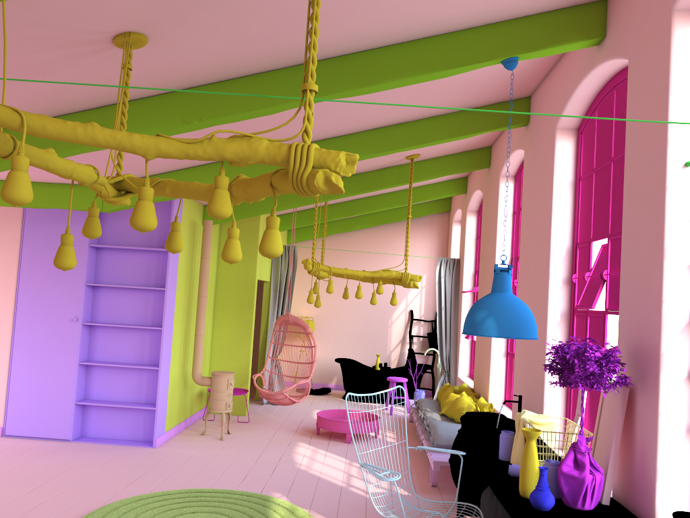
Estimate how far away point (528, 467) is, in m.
3.409
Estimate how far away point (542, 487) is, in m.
3.197
